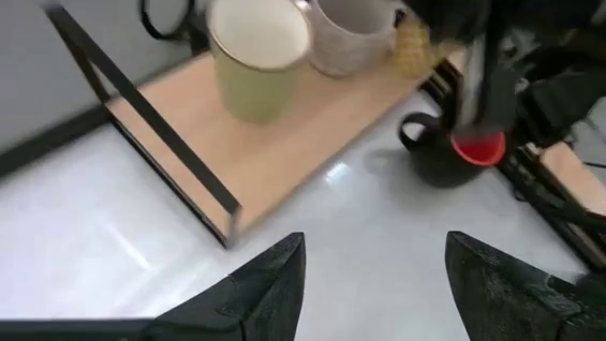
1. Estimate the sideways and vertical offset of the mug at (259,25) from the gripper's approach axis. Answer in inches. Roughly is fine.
Move the gripper 4 inches left and 4 inches up.
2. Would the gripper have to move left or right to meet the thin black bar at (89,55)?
The thin black bar at (89,55)? left.
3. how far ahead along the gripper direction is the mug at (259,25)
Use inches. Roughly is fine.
The mug at (259,25) is 10 inches ahead.
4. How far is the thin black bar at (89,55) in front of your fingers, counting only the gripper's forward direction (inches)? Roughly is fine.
Approximately 7 inches.
